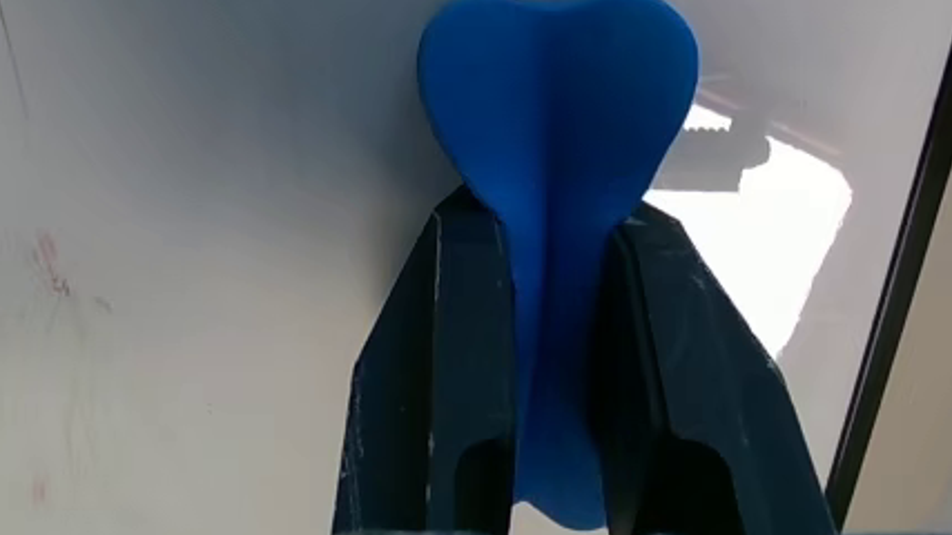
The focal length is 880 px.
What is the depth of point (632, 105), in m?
0.109
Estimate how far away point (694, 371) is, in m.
0.087
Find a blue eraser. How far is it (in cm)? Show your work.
Location: (556, 103)
Edges: (558, 3), (558, 522)
Apparent span = 522 − 3 = 519 px
Actual span ≈ 6.7 cm
Depth = focal length × actual span / apparent span = 880 × 6.7 / 519 = 11.4 cm
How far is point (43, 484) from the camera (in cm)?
15.9
